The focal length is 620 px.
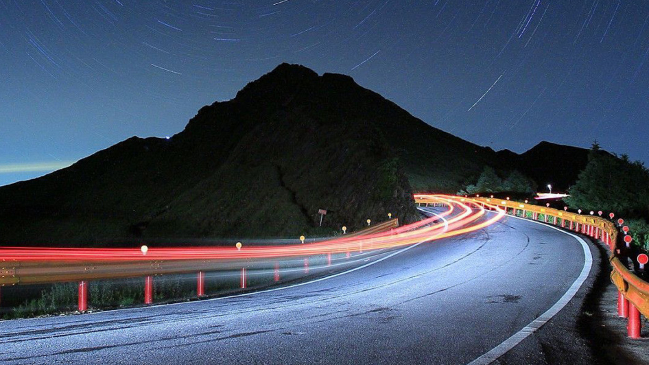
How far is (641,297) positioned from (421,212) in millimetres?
56397

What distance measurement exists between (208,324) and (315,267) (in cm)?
1238

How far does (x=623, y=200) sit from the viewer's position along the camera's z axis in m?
60.1

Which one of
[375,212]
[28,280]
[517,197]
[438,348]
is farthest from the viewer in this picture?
[517,197]

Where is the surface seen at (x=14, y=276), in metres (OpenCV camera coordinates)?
(-5.53, 1.67, 11.12)

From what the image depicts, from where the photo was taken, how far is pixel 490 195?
77716mm

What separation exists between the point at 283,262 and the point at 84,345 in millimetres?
13767

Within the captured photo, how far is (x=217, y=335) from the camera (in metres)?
7.47

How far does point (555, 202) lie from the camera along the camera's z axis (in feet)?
199

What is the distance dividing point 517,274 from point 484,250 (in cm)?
732

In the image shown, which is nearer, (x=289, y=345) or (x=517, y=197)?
(x=289, y=345)

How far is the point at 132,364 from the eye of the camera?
5845mm

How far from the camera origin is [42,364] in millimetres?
5869

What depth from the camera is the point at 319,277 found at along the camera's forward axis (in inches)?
643

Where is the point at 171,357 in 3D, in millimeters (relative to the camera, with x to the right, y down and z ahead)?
(-1508, 1726, 6156)

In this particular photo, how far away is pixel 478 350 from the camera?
21.4 feet

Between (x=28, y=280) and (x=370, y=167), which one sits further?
(x=370, y=167)

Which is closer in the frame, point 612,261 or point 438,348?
point 438,348

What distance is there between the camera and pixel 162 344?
22.6 feet

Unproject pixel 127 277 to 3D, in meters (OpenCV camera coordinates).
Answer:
(-4.21, 2.03, 13.32)

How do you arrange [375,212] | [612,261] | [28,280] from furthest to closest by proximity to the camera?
[375,212] > [28,280] > [612,261]

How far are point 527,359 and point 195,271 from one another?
10.5 metres

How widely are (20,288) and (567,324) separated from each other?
17.0m
